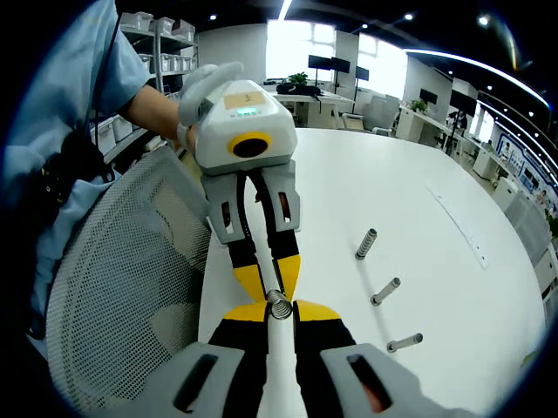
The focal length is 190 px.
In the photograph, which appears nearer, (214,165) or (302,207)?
(214,165)

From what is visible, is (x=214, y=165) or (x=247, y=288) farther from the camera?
(x=247, y=288)

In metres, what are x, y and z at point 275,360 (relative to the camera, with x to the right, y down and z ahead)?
(-0.009, 0.167, 0.162)

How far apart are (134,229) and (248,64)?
464.0 cm

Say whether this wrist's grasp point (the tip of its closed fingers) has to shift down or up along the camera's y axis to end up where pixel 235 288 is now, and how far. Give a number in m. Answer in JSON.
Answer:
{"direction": "down", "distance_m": 0.038}

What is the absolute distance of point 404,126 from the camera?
2824 millimetres

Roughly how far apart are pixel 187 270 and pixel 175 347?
13.8cm

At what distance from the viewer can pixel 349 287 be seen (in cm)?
23.2

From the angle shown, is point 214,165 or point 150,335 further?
point 150,335

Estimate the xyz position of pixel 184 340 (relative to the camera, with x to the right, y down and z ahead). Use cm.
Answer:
(-13.8, 17.7, 18.6)

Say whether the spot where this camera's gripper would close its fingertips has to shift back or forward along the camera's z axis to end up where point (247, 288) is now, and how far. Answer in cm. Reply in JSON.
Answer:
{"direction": "forward", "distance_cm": 2.2}

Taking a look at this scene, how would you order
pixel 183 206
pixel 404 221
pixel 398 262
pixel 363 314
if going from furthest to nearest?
pixel 404 221
pixel 183 206
pixel 398 262
pixel 363 314

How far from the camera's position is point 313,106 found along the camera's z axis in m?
2.307

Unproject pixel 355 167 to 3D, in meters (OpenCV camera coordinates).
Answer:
(0.205, -0.135, 0.481)

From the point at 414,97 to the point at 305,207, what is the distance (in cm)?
591.9

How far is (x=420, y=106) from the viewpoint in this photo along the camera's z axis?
2.537 m

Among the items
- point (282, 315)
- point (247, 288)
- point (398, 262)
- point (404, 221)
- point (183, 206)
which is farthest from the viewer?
point (404, 221)

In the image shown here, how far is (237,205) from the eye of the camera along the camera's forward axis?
15.5cm

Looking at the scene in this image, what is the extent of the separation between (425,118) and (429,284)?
3644 mm

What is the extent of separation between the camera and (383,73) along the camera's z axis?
3210mm

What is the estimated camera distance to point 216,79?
93 millimetres

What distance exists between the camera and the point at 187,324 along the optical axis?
0.213 m

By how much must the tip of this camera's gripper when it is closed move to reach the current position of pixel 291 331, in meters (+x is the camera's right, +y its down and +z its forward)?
(0.007, 0.079, 0.065)

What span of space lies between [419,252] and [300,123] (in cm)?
305.8

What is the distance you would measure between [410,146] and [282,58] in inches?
165.13

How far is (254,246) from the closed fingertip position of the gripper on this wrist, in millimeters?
55

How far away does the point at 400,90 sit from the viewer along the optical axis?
342.5cm
